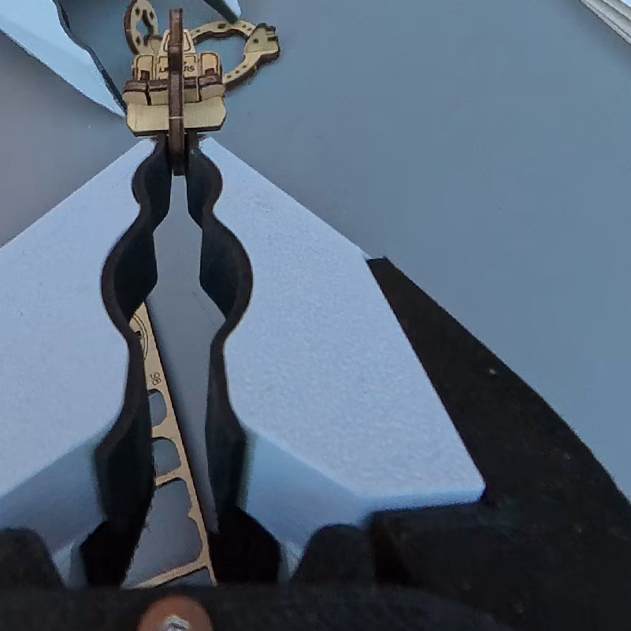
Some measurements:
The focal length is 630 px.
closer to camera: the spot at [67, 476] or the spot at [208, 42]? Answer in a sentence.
The spot at [67, 476] sits closer.
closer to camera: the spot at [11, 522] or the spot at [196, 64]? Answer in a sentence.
The spot at [11, 522] sits closer.
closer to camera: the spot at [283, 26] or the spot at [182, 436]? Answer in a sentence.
The spot at [182, 436] sits closer.
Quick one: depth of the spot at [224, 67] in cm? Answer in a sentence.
That's 23.5 centimetres.
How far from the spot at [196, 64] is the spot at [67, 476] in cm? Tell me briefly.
Estimated: 10.3 centimetres.
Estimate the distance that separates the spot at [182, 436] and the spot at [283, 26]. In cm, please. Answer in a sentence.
That's roughly 16.0 centimetres.
